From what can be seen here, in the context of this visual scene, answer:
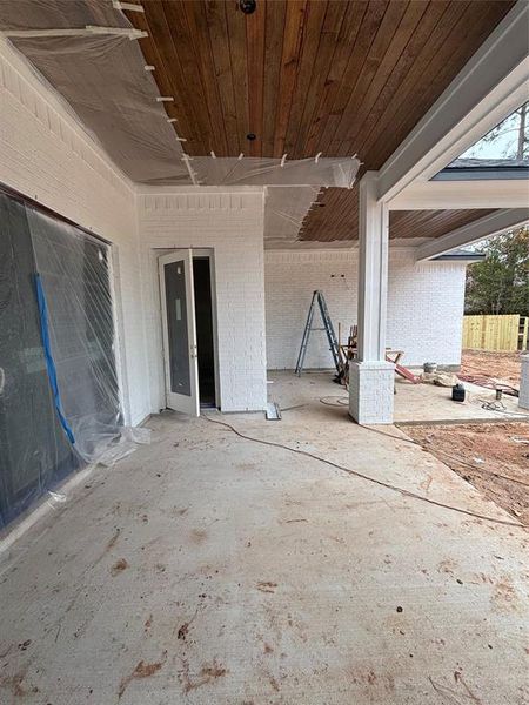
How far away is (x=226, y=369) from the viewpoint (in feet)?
14.3

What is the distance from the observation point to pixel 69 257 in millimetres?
2709

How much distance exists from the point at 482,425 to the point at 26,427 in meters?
4.66

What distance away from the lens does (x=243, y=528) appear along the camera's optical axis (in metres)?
2.04

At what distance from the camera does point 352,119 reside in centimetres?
270

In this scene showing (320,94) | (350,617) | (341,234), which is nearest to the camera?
(350,617)

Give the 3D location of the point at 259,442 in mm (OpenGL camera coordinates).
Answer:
(-57, -975, -3402)

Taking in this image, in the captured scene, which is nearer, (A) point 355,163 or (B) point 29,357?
(B) point 29,357

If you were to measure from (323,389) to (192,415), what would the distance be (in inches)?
105

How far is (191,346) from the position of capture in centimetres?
407

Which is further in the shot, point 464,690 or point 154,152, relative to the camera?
point 154,152

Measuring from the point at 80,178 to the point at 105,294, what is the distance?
42.5 inches

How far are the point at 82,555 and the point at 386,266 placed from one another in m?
3.98

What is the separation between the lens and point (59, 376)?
2.47 metres

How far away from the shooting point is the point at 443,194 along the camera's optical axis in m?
3.76

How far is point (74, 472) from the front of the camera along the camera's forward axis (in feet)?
8.81

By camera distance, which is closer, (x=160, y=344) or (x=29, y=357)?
(x=29, y=357)

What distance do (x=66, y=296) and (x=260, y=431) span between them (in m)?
2.39

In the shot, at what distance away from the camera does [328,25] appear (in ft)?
6.07

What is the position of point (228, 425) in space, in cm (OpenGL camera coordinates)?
(-45, -91, -391)

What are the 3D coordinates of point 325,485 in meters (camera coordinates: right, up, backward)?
(0.48, -1.07, -2.51)

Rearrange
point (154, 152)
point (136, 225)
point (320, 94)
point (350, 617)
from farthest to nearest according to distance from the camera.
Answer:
1. point (136, 225)
2. point (154, 152)
3. point (320, 94)
4. point (350, 617)

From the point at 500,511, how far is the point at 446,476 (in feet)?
1.57
